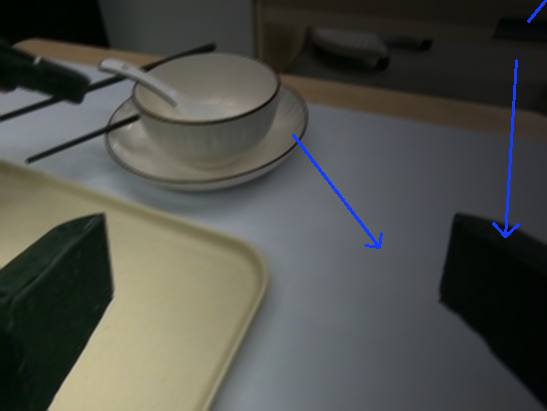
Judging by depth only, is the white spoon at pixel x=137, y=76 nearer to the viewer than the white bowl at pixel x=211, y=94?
yes
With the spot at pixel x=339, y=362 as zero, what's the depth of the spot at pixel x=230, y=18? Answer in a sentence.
It's 119.3 cm deeper.
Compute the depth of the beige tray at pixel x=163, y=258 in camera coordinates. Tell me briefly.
Maybe 25.4 cm.
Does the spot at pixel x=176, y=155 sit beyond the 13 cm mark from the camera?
yes
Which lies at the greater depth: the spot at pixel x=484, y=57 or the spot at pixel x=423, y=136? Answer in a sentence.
The spot at pixel x=484, y=57 is deeper.
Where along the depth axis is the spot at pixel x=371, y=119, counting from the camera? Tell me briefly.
38.4 cm.
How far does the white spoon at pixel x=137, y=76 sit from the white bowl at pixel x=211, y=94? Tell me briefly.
Around 6.9 cm.
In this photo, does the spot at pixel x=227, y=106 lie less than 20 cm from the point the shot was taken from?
no
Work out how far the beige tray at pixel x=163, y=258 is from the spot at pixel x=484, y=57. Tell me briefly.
Roughly 205.0 cm.
